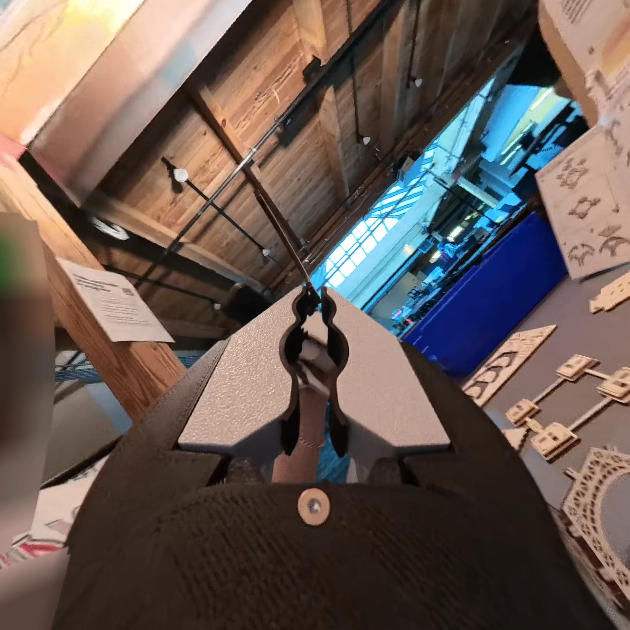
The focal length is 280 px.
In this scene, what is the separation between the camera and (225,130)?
101.78 inches

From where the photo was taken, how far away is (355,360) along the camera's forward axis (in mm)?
87

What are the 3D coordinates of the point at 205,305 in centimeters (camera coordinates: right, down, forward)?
(-191.6, -16.8, 488.0)

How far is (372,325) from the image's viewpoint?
0.337 ft

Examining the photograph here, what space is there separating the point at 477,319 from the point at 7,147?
2.219 metres

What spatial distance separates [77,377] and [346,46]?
436.9 cm

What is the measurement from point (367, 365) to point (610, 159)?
1.413 feet

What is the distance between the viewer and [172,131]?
8.278 ft

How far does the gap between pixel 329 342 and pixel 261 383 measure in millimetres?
36

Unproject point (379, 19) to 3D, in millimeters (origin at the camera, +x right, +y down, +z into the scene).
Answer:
(652, -2977, 2788)

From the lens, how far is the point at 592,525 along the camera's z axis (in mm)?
120

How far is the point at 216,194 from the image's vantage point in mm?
2758

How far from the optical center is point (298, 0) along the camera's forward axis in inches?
95.89

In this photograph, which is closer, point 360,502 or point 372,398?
point 360,502

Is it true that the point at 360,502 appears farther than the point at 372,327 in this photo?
No

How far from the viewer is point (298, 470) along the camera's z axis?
1.195ft

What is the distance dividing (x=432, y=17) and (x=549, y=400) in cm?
585.4

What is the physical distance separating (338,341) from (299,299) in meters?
0.030

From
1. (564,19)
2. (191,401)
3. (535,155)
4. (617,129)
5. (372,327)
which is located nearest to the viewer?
(191,401)

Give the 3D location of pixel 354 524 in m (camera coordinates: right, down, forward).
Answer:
(0.007, 0.036, 0.048)

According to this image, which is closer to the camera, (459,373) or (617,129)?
(617,129)

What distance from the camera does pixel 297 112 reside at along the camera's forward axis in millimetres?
2864

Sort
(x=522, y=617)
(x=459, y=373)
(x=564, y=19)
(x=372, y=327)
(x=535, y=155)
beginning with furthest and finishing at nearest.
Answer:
(x=535, y=155) > (x=459, y=373) > (x=564, y=19) > (x=372, y=327) > (x=522, y=617)
